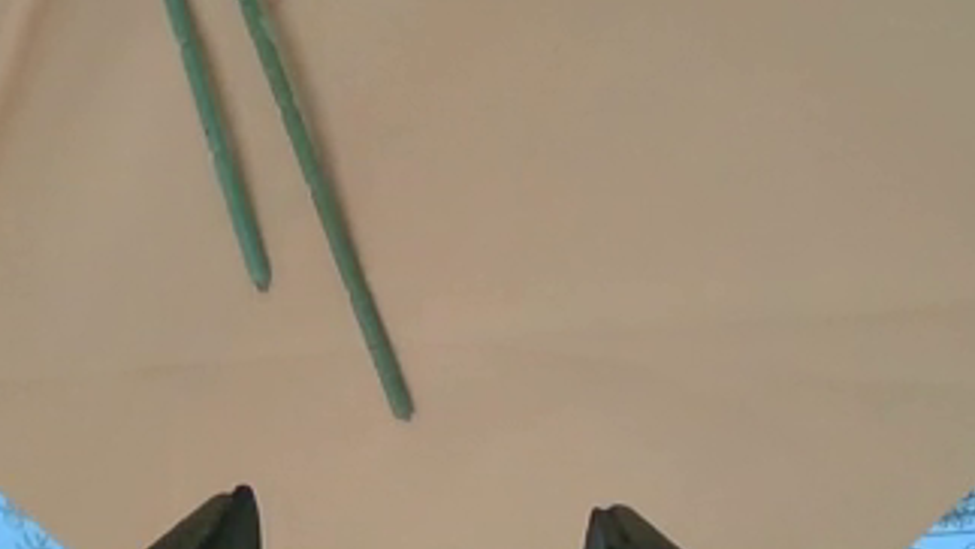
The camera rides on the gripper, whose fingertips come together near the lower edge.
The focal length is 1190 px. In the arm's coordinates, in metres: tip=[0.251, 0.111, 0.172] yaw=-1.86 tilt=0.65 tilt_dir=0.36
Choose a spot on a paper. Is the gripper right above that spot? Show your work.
Paper: pixel (804, 43)
Spot straight below the gripper: (707, 236)
Gap right in the image ~ 0.018 m
Gap up in the image ~ 0.046 m
Image right, in the arm's axes = (cos(yaw), sin(yaw)) = (cos(-1.86), sin(-1.86)) = (-0.285, -0.958)
Image up, in the arm's axes = (-sin(yaw), cos(yaw)) = (0.958, -0.285)
Move = gap right * image right + gap up * image up = 0.018 * (-0.285, -0.958) + 0.046 * (0.958, -0.285) = (0.039, -0.030) m
New position = tip + move = (0.251, 0.111) + (0.039, -0.030) = (0.290, 0.081) m
Distance to move = sqrt(0.039**2 + (-0.030)**2) = 0.049 m
Lined up (within 0.02 m)? 0.049 >= 0.02, so no
